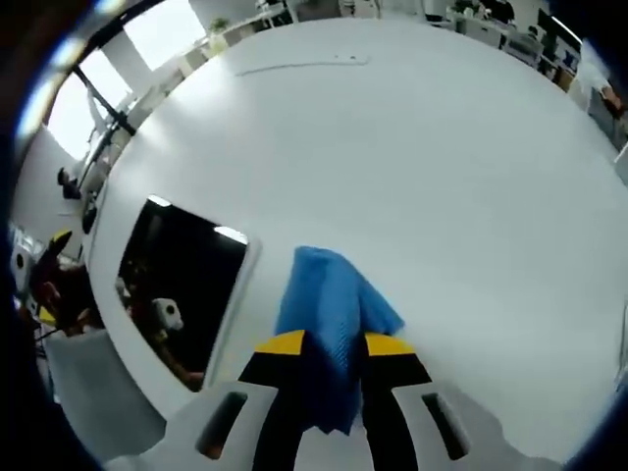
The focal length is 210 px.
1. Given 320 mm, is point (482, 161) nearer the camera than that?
yes
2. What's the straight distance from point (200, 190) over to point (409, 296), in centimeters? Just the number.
23.3
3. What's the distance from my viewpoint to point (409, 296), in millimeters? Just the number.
130
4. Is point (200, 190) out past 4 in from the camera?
yes
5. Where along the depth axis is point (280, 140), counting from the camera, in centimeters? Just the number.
20.3
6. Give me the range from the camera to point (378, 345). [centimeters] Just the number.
8.9
